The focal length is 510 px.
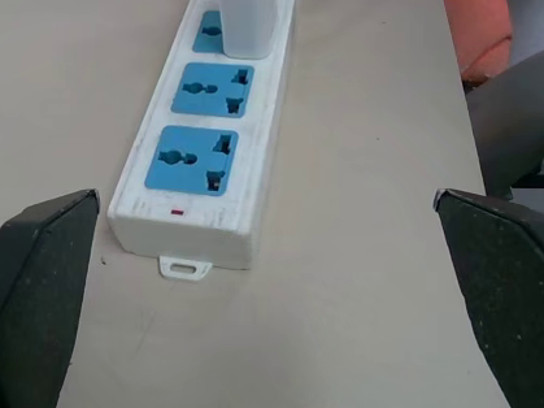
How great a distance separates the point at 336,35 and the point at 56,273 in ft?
0.84

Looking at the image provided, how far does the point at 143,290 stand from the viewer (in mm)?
214

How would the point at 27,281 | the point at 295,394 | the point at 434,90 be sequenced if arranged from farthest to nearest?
1. the point at 434,90
2. the point at 295,394
3. the point at 27,281

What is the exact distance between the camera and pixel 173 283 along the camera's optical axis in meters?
0.21

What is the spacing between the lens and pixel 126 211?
0.657 ft

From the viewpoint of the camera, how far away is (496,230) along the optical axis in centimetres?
8.5

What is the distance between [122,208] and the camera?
0.20 meters

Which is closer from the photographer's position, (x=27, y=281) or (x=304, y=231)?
(x=27, y=281)

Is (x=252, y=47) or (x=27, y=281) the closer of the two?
(x=27, y=281)

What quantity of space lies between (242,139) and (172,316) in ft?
0.26

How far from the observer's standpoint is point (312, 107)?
0.27m

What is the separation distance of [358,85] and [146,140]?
0.12 metres

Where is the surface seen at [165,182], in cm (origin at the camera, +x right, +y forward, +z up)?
(-4.3, 20.6, 0.9)

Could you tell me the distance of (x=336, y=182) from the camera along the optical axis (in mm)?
243

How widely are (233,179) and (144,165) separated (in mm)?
39

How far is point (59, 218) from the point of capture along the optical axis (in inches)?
3.13

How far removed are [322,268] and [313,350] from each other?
3.5cm

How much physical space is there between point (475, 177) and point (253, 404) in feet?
0.47

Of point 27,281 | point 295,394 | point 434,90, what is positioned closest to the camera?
point 27,281

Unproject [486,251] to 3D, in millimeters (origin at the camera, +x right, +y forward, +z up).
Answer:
(35, 89, -8)

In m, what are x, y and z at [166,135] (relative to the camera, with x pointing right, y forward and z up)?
(-0.045, 0.218, 0.030)

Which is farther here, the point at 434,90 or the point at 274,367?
the point at 434,90

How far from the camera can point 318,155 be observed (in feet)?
0.83
